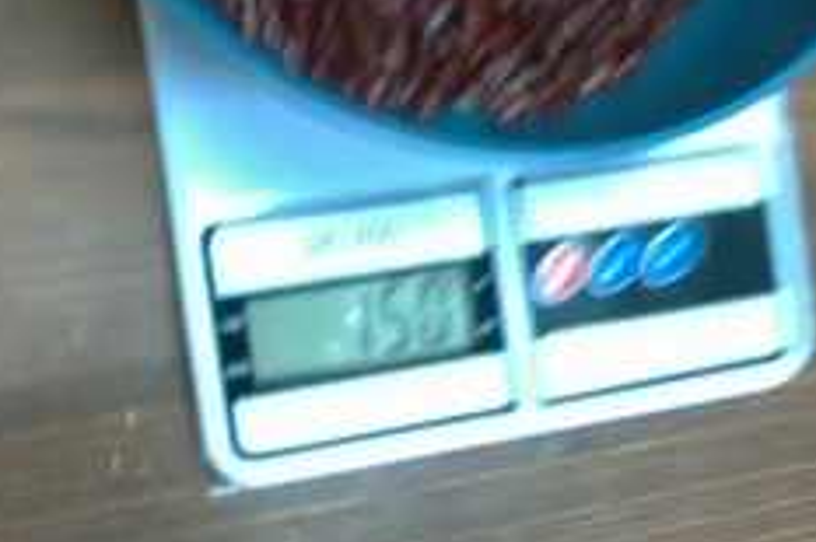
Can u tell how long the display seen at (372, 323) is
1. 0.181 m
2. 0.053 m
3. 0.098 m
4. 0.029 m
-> 2
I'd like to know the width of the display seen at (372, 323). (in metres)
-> 0.021 m
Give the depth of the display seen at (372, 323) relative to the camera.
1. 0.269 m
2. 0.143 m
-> 1
